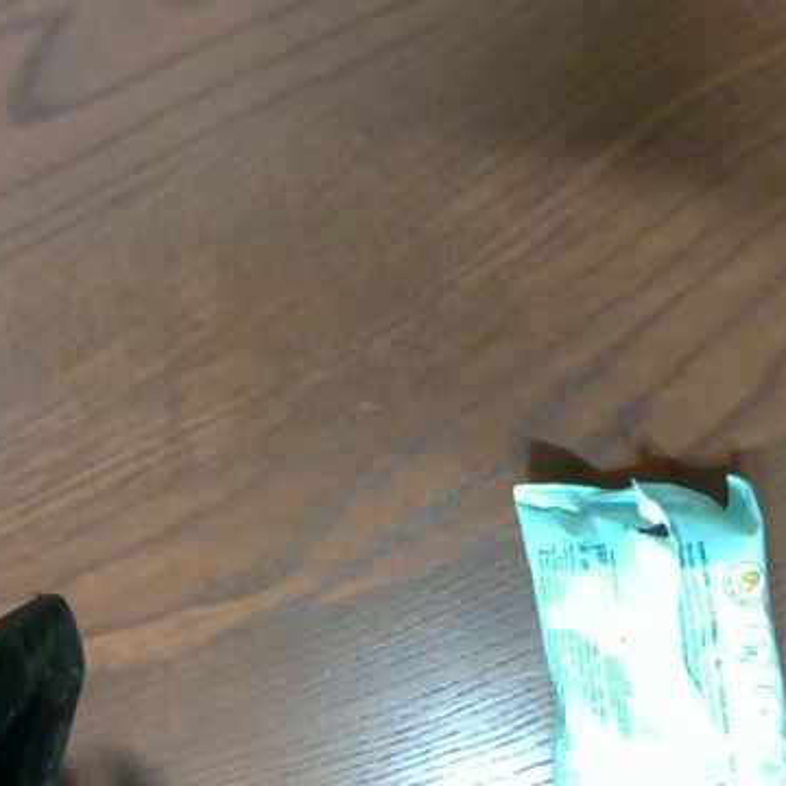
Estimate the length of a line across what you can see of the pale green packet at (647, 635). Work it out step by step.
Physical size ≈ 6.8 cm
Endpoints: (547, 650), (770, 619)
Apparent size = √((770 - 547)² + (650 - 619)²) = 225 px
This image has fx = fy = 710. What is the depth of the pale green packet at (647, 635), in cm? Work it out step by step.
Depth = focal length · physical size / apparent size = 710 · 6.8 / 225 = 21.5 cm
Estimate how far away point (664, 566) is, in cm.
21.7
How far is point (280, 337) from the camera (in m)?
0.283
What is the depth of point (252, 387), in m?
0.286
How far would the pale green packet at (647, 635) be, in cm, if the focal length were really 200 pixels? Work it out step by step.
Depth = focal length · physical size / apparent size = 200 · 6.8 / 225 = 6.0 cm
